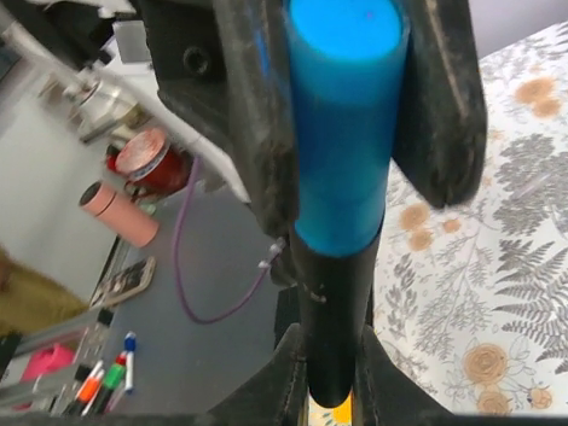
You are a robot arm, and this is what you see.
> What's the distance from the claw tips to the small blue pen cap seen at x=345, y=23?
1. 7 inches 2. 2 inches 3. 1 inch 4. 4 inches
4. 4 inches
